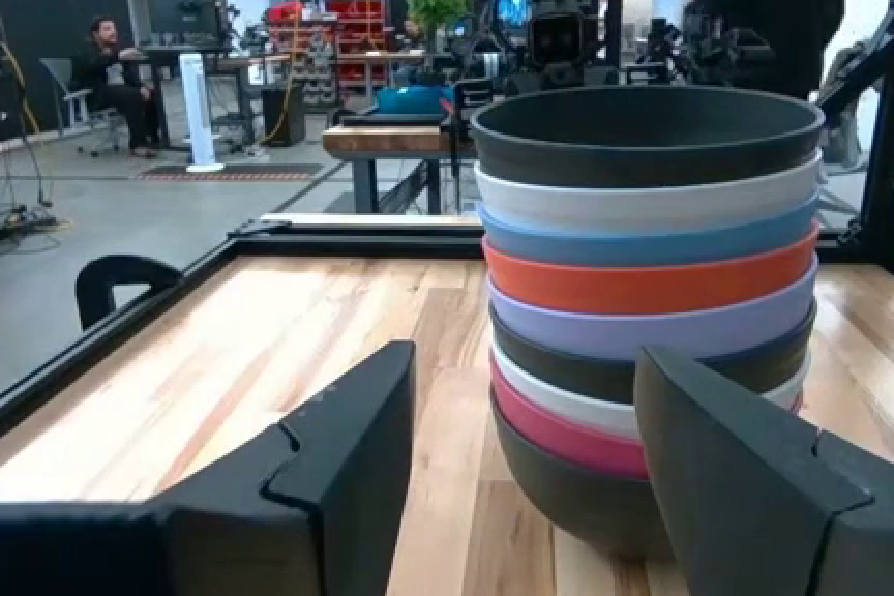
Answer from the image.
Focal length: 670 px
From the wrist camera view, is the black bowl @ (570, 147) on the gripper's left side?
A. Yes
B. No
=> B
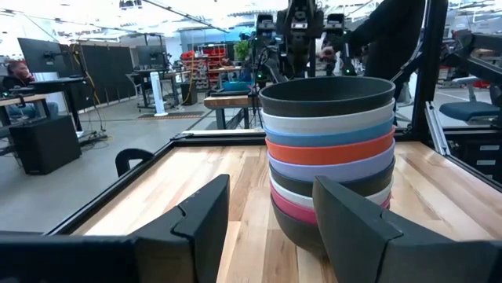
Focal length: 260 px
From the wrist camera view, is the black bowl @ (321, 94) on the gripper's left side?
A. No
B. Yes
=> A
